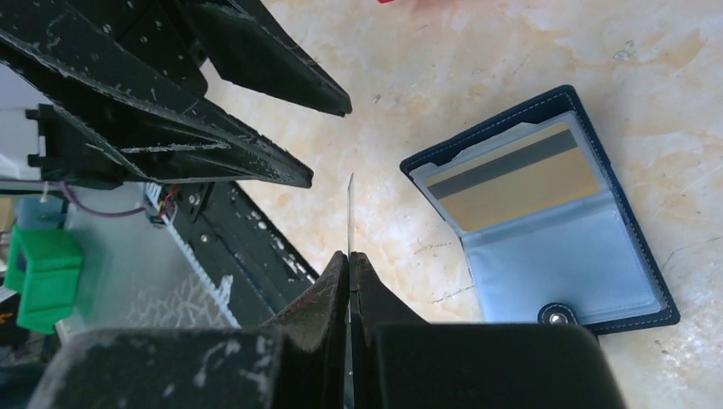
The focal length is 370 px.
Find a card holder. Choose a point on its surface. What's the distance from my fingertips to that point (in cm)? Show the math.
Where the fingertips would meet: pixel (351, 257), depth ≈ 14.9 cm
Card holder: pixel (518, 182), depth ≈ 21.4 cm
Ahead = object depth − fingertip depth = 21.4 − 14.9 = 6.5 cm
Right of the fingertips ≈ 9.5 cm
Down from the fingertips ≈ -3.4 cm
Total distance = √(ahead² + right² + down²) = √(6.5² + 9.5² + (-3.4)²) = 12.0 cm
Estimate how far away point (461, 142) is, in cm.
20.9
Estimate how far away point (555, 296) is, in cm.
21.9
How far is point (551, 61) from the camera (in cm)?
23.4
